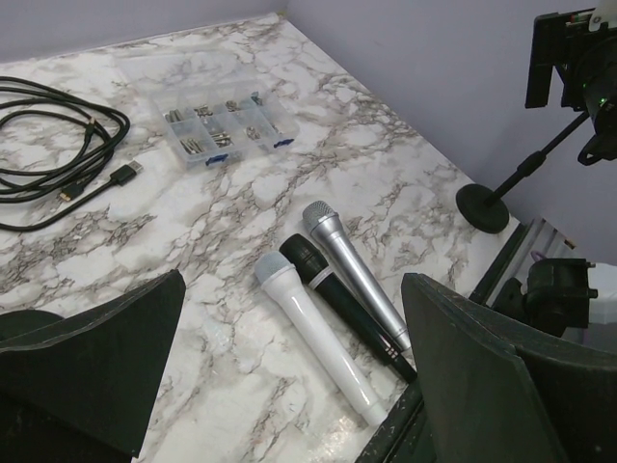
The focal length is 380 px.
lens-to-point (156, 340) distance = 12.3 centimeters
farthest of point (335, 107) and point (542, 320) = point (335, 107)
point (379, 375) depth from viewpoint = 47.0 centimeters
direct distance point (379, 375)–point (582, 361) = 43.7 centimeters
farther from lens, point (582, 361) or point (389, 441) = point (389, 441)
point (117, 225) z-depth = 46.3 centimeters
line length point (389, 441) to point (542, 320) = 24.8 centimeters
